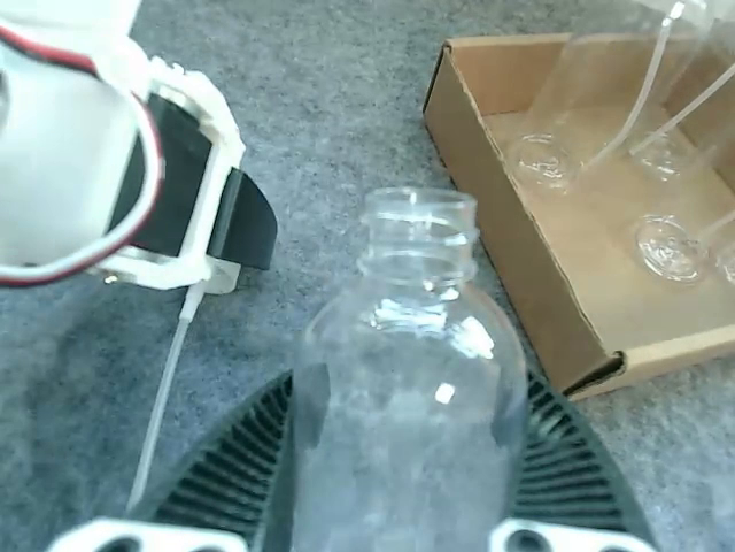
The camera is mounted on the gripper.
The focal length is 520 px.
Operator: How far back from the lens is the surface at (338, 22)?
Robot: 28.3 cm
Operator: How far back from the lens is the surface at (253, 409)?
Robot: 10.0 cm
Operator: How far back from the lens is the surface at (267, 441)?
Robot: 9.6 cm
